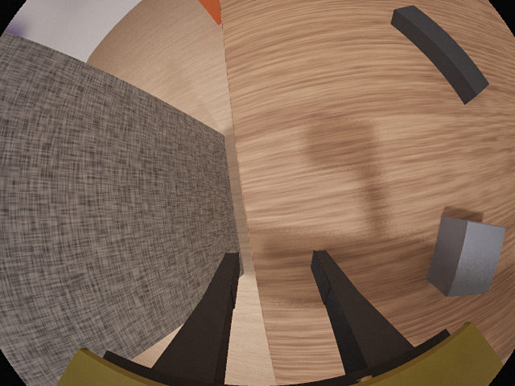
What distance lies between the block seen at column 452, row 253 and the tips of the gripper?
~11.4 centimeters.
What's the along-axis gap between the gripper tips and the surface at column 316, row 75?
~4.4 centimeters.
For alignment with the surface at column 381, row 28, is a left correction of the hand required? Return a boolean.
False
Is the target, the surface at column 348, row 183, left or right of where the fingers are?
Right.
